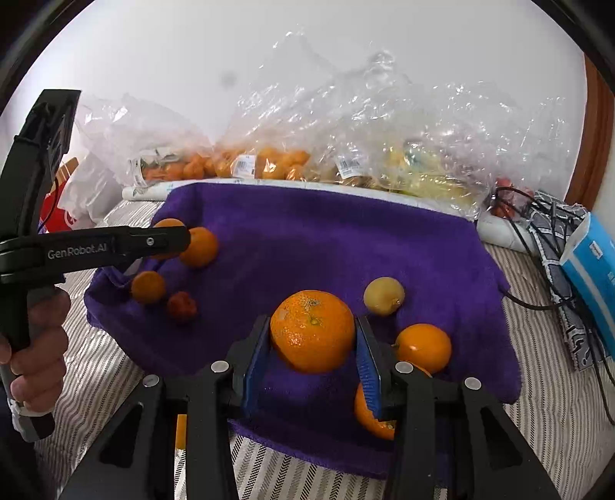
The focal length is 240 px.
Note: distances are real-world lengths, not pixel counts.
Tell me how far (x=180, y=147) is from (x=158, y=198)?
0.112 meters

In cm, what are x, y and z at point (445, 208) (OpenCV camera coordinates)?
(13.2, -5.3, 20.4)

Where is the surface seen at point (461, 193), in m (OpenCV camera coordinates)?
(0.142, -0.065, 0.186)

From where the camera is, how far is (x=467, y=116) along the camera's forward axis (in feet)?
0.662

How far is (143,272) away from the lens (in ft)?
0.565

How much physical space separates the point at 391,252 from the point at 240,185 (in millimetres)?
184

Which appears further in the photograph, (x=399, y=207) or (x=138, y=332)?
(x=399, y=207)

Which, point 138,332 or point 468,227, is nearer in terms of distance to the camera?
point 138,332

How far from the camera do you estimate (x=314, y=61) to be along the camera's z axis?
0.239 metres

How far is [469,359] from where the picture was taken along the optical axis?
0.117 m

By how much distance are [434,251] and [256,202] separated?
0.194m

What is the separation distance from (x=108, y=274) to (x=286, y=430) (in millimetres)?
216

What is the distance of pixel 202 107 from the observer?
0.357m

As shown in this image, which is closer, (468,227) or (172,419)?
(172,419)

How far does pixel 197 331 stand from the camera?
162mm

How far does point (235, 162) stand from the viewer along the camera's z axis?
337mm

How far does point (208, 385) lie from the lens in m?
0.065
